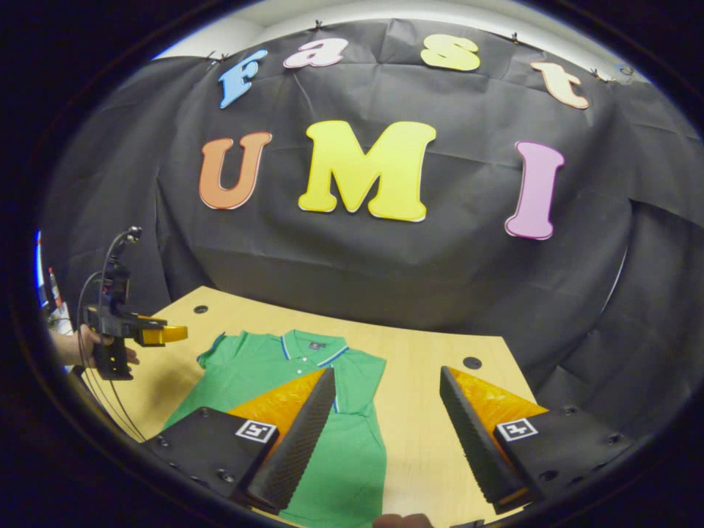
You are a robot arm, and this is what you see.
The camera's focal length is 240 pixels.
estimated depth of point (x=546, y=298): 0.52 m
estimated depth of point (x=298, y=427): 0.08 m
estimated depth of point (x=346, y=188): 0.59 m
